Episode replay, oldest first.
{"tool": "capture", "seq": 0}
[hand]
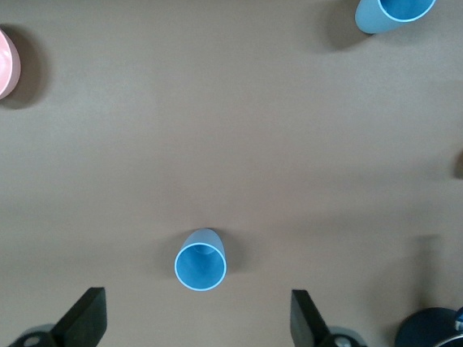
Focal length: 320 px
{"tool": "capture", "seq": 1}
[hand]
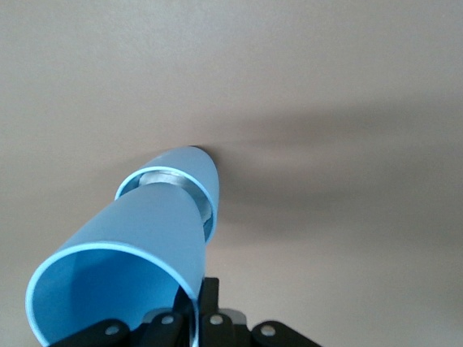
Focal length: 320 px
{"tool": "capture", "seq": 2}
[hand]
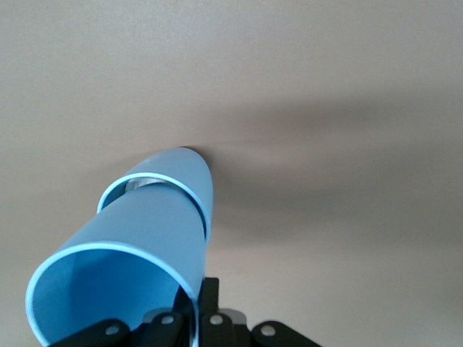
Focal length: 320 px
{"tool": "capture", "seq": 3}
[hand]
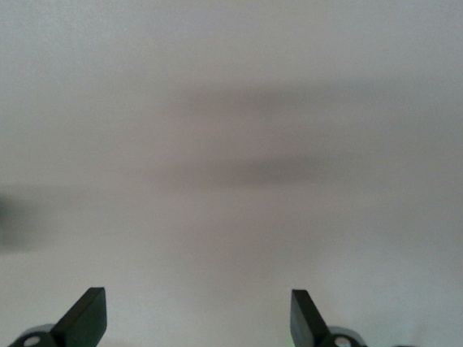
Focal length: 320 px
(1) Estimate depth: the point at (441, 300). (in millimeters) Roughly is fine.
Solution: 596
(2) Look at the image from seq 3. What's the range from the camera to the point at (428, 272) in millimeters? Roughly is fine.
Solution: 560
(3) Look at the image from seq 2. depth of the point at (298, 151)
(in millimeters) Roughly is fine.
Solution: 295
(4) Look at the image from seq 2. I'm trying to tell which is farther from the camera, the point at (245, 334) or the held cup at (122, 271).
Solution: held cup at (122, 271)
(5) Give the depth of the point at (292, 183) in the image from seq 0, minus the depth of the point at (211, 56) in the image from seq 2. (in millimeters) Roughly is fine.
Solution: 283
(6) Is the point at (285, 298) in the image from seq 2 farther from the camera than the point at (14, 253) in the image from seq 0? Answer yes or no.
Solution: no
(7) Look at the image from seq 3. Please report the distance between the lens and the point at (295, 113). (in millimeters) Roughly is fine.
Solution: 412
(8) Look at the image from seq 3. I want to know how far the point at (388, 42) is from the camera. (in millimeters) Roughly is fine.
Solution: 394
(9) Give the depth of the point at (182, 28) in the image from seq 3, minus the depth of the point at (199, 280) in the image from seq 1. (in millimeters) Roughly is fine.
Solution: 214
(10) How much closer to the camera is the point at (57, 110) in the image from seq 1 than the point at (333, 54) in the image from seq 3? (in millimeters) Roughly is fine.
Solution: 72
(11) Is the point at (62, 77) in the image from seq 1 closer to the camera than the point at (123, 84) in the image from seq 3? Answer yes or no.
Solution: yes
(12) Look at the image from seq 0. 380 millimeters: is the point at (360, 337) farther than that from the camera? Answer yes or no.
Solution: yes
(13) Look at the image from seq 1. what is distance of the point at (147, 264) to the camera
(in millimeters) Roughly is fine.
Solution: 201
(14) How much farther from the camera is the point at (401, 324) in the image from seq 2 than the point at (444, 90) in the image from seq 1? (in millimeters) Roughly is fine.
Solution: 73
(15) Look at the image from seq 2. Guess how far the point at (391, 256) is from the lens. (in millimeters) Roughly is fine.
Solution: 330
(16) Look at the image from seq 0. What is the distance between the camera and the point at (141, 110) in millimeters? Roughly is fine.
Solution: 531
